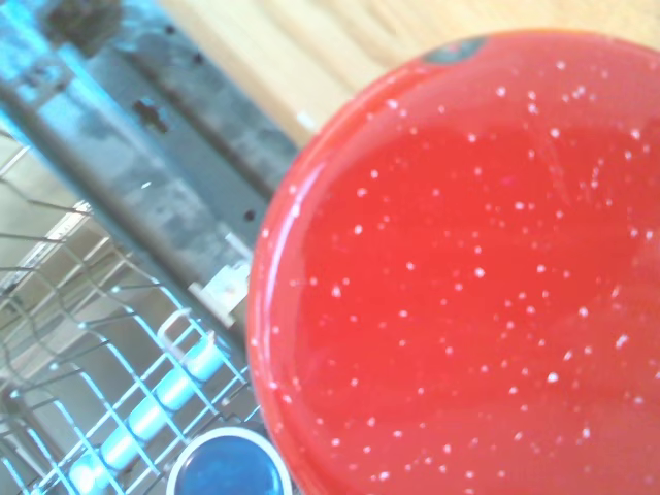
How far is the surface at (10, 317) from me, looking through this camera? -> 529 mm
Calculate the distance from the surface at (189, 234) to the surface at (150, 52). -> 88 mm
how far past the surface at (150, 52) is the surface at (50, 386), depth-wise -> 217 mm
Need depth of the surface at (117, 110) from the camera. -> 295 mm
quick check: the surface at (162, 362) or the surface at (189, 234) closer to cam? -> the surface at (189, 234)
